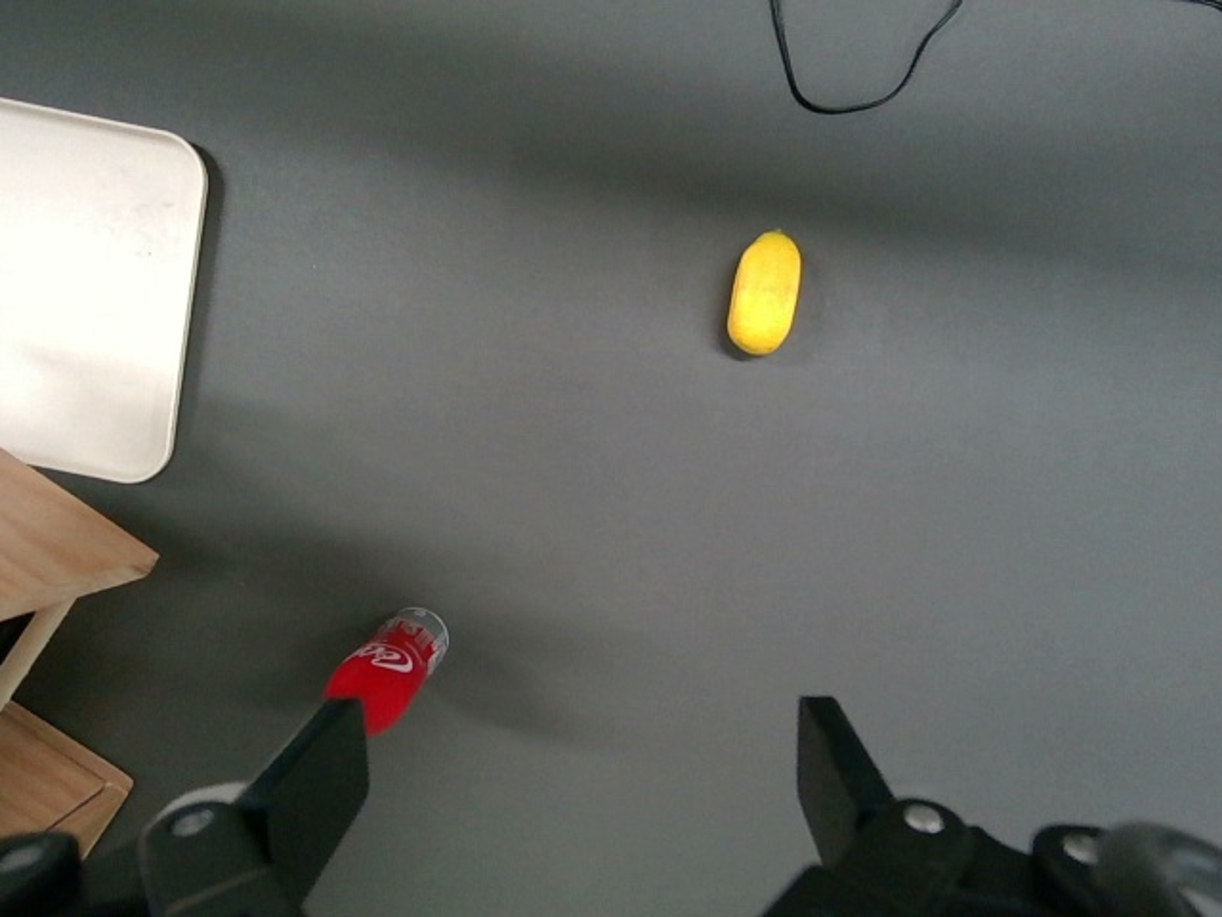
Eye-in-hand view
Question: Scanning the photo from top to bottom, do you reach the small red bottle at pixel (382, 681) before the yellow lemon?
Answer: no

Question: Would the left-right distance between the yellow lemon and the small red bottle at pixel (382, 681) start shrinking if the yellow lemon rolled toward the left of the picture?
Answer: yes

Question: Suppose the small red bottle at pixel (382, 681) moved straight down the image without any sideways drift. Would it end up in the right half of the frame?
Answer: no

